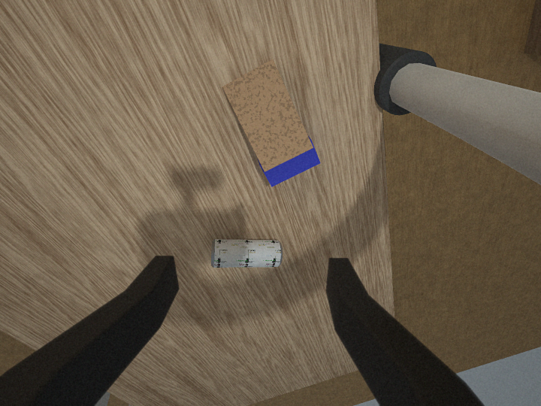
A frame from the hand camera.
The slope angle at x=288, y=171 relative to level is 0 deg.
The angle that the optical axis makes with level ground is 54 deg.
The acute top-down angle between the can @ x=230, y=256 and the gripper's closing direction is 10 deg.
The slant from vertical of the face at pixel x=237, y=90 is 64 deg.
